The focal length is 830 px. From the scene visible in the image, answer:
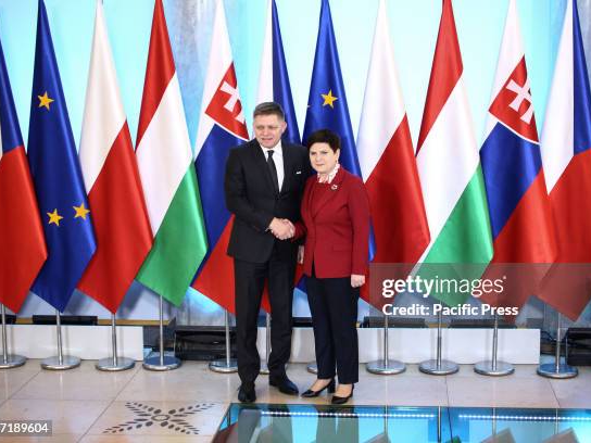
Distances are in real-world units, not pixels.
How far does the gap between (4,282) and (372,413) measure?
9.39ft

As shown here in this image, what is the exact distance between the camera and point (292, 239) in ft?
13.6

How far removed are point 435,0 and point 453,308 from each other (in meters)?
1.86

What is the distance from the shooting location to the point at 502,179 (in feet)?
14.9

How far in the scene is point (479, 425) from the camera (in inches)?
100

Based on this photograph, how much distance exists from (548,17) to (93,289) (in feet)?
10.1

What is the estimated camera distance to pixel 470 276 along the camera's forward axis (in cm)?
460

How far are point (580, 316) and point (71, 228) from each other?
300cm

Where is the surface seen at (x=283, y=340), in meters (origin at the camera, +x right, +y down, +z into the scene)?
(-0.06, 0.61, 4.27)

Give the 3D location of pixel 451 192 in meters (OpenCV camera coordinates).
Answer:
(0.85, -0.16, 4.52)

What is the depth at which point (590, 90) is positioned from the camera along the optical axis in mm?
4598

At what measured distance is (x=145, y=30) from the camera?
5.07 meters

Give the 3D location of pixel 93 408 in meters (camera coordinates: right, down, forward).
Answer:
(-0.99, 0.92, 4.10)

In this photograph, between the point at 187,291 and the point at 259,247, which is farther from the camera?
the point at 187,291

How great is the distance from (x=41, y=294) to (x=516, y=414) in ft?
10.0

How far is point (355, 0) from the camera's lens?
5026 millimetres

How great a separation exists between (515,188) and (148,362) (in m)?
2.32

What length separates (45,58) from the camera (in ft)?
15.0

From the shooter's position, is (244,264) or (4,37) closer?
(244,264)

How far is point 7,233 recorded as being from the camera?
4.68 m
